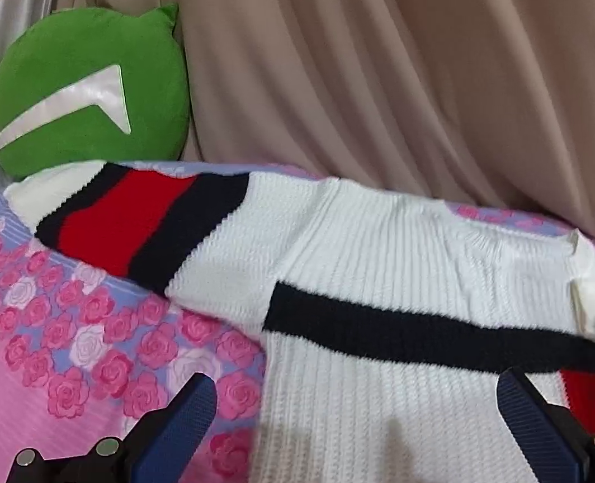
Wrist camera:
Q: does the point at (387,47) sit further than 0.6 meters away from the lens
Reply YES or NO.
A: NO
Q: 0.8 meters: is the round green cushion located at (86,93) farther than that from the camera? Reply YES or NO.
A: NO
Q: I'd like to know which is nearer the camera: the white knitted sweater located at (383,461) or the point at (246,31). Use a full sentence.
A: Of the white knitted sweater located at (383,461) and the point at (246,31), the lower depth value goes to the white knitted sweater located at (383,461).
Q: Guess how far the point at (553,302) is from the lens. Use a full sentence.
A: The range from the camera to the point at (553,302) is 0.260 meters.
